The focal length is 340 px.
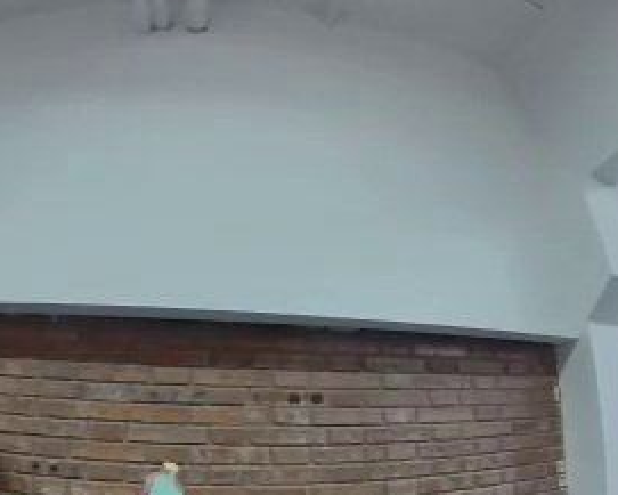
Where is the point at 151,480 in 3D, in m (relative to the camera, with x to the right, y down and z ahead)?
(-0.338, 0.458, 0.564)

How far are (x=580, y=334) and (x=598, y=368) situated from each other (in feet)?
0.523

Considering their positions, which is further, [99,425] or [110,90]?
[110,90]

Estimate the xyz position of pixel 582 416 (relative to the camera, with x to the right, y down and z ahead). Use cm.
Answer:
(110.2, 59.4, 102.3)

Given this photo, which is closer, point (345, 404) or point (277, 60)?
point (345, 404)

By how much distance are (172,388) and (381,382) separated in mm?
670

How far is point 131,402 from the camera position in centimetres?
87.8

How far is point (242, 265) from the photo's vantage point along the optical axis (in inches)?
39.90

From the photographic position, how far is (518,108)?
1.848 meters

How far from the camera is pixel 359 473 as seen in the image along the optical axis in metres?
0.884

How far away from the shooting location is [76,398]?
0.852m

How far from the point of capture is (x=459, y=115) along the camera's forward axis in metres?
1.635

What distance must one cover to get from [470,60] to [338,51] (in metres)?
0.889

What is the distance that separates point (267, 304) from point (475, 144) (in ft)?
4.053

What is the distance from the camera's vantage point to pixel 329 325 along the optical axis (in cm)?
103.9

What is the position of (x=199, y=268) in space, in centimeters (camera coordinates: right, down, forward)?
(-31.5, 5.1, 98.7)

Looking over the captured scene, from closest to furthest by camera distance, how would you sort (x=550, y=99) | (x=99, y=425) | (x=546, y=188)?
1. (x=99, y=425)
2. (x=546, y=188)
3. (x=550, y=99)

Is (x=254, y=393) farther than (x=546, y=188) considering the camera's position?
No

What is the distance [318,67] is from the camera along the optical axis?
1570mm

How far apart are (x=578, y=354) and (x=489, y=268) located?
1.800ft

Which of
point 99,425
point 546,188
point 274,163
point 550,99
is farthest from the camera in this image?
point 550,99

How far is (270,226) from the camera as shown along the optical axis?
3.599 feet

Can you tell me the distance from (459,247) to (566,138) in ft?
3.069
